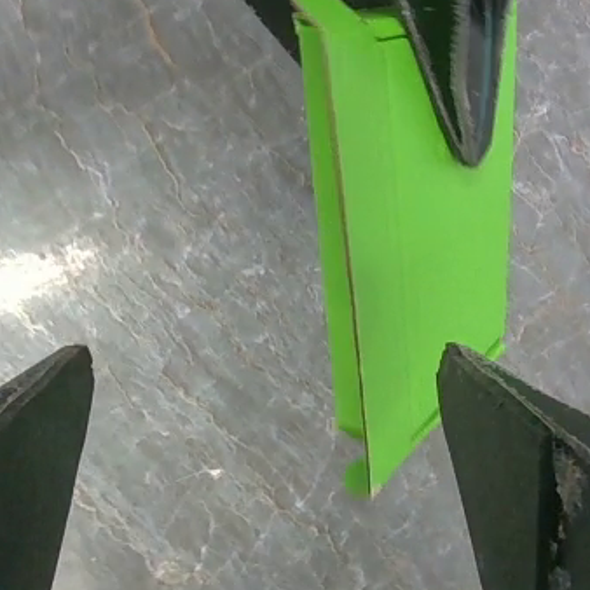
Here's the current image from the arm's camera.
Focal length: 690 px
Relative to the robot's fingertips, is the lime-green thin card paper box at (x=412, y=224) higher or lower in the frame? higher
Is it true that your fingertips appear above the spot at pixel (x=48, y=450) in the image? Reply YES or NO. YES
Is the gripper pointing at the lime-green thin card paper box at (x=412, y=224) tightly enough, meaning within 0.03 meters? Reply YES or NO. NO
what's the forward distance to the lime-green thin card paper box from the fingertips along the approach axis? 0.047 meters
